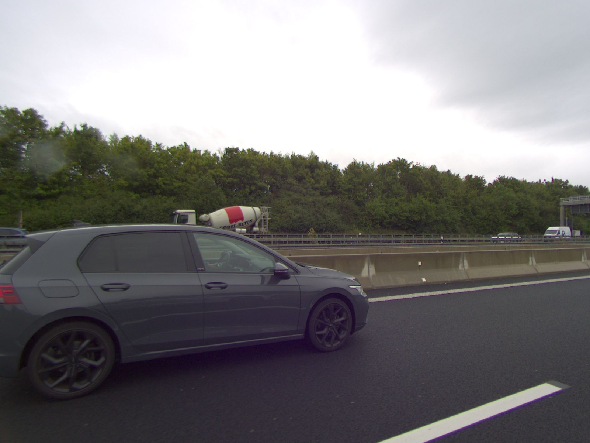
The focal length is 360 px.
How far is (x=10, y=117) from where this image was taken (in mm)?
42009

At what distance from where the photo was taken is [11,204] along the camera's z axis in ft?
119

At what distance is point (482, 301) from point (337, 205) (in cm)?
4848

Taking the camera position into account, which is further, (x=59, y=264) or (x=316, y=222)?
(x=316, y=222)

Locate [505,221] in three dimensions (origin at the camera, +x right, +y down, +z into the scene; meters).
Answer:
(43.97, -0.05, 74.88)

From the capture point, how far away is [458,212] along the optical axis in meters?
66.8

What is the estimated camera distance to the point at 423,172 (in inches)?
2672

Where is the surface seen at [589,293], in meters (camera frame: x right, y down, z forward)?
(6.67, 1.57, 8.06)

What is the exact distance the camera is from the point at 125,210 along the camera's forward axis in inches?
1553

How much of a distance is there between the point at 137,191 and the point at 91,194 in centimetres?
478

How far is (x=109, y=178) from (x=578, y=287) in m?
43.7

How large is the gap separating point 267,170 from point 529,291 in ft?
158

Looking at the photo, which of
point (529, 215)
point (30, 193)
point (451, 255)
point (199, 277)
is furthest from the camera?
point (529, 215)

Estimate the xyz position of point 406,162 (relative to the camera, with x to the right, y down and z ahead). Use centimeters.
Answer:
(1987, -997, 6404)

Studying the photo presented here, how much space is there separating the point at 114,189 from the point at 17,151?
1080cm

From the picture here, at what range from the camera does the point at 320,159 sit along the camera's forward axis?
60.3 metres

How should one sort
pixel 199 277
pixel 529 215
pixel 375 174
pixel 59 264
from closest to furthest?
pixel 59 264 < pixel 199 277 < pixel 375 174 < pixel 529 215

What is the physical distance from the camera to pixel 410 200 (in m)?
59.9

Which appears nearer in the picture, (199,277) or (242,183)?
(199,277)

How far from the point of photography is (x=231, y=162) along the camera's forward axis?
50.3m

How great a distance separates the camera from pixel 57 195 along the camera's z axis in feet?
127

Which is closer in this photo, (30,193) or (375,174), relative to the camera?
(30,193)

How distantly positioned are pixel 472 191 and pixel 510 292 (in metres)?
70.5
